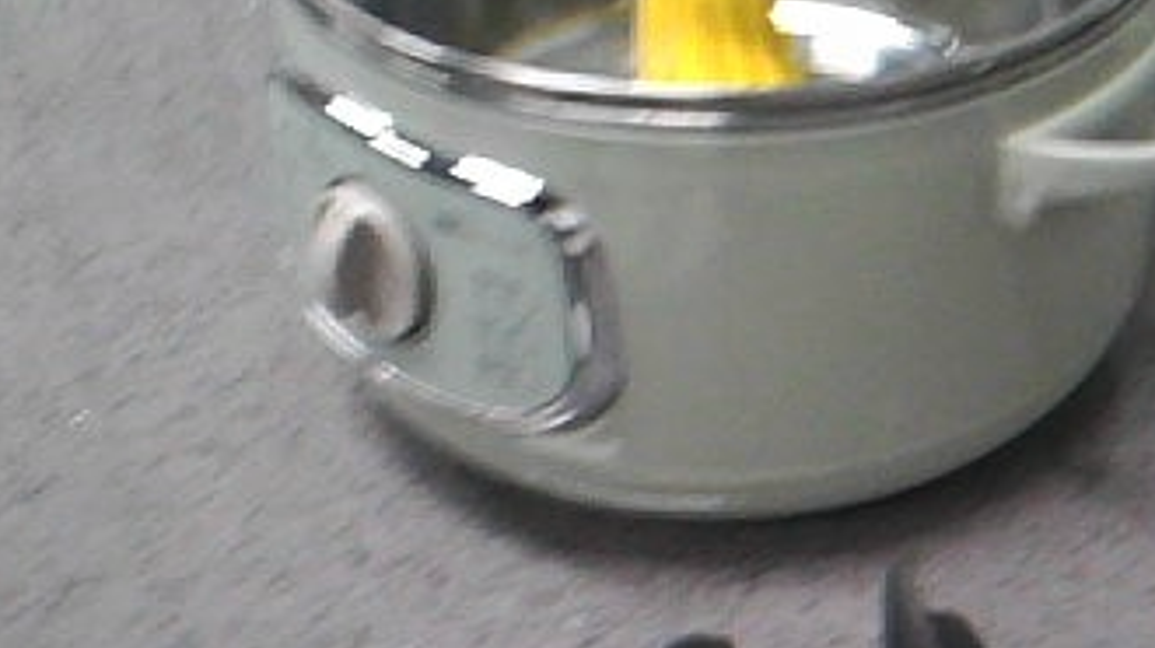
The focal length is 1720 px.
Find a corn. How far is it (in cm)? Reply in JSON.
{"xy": [705, 29], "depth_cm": 48.4}
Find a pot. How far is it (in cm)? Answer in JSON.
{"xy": [698, 292], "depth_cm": 38.9}
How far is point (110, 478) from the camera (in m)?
0.475
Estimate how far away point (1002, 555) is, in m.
0.454
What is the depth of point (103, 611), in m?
0.437
